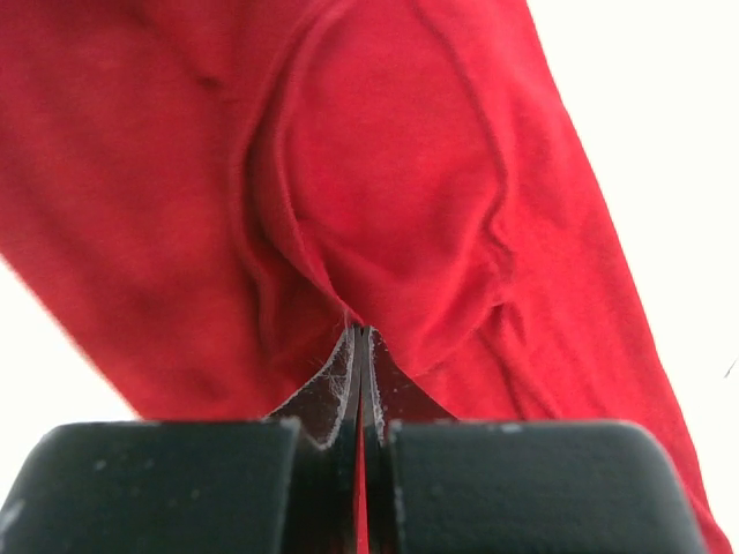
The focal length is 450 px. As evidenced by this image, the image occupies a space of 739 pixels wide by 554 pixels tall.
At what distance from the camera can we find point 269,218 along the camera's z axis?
0.15 m

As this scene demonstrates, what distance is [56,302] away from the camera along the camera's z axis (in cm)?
13.3

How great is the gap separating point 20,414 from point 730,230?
419mm

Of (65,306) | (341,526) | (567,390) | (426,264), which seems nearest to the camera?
(341,526)

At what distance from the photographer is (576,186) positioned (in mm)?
220

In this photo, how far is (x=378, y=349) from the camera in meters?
0.13

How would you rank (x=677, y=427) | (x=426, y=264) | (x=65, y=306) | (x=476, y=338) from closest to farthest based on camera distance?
(x=65, y=306), (x=426, y=264), (x=476, y=338), (x=677, y=427)

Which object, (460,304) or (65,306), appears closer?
(65,306)

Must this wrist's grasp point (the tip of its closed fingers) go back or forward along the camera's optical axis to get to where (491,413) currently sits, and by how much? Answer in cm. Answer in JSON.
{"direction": "forward", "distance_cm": 6.0}

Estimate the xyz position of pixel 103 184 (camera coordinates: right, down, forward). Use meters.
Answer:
(-0.080, -0.029, 0.136)

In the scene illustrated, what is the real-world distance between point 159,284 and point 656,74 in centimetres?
30.7

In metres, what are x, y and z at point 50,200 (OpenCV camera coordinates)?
(-0.092, -0.023, 0.130)

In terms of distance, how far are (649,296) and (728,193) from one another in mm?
119

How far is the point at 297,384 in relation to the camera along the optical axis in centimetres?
15.9

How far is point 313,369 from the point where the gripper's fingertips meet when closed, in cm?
2.2

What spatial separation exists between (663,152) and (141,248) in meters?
0.30

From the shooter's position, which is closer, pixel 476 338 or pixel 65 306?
pixel 65 306

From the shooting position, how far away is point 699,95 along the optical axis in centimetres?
30.0

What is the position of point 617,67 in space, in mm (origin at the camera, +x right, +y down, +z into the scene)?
(145, -122, 258)

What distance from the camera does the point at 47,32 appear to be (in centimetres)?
12.8

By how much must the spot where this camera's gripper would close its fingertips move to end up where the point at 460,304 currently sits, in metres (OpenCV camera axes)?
(0.039, -0.010, 0.033)

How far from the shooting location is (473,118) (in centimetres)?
17.6

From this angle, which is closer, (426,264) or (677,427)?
(426,264)

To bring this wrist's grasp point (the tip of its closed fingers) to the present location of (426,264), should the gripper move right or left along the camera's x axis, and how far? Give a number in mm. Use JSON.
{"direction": "right", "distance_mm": 23}

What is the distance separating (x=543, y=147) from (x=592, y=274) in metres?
0.08

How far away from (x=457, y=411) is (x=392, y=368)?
10.4 cm

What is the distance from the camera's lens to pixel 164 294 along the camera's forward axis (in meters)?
0.14
